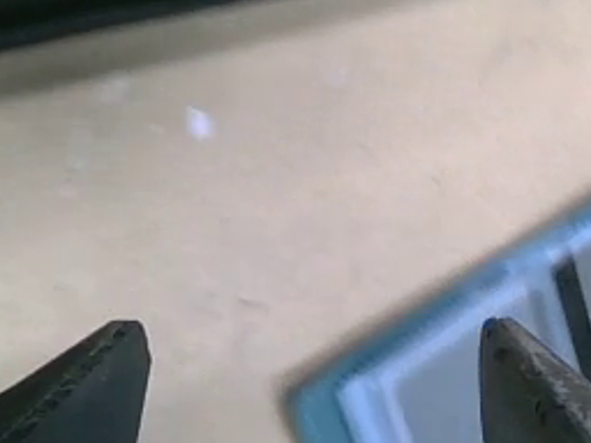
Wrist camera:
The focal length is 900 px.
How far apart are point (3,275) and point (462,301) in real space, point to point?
12.0 cm

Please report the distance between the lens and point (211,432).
22.9 cm

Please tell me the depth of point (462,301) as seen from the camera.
24.8 cm

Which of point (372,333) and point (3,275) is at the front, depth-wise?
point (3,275)

